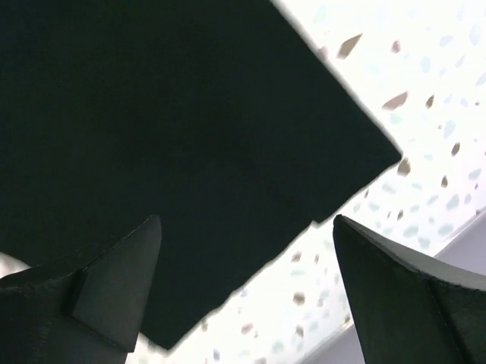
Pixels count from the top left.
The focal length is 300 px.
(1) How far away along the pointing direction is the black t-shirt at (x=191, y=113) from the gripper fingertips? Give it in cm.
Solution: approx. 14.9 cm
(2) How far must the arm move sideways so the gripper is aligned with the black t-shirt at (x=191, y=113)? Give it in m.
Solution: left by 0.052 m
